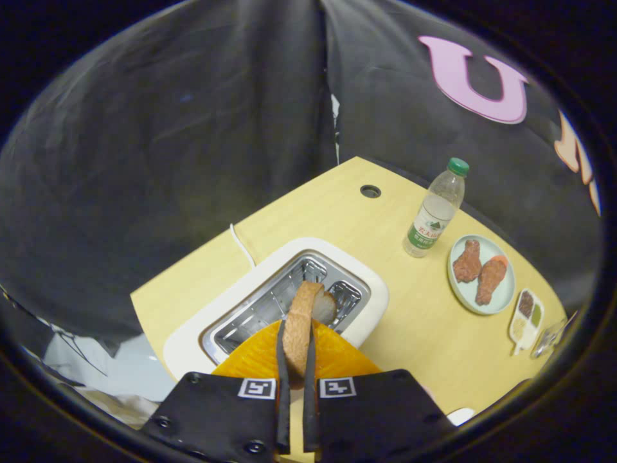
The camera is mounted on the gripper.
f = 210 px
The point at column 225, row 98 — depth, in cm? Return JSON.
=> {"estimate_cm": 40.5}
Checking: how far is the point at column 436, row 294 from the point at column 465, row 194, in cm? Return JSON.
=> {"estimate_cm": 38.8}
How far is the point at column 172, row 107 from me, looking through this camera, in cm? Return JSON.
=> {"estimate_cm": 33.2}
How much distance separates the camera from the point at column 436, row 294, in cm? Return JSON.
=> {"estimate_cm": 32.3}
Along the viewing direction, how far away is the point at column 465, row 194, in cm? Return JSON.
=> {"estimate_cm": 49.2}
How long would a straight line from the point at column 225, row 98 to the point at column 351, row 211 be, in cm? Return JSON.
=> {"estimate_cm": 46.5}
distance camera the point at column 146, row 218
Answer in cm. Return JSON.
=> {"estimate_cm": 46.2}
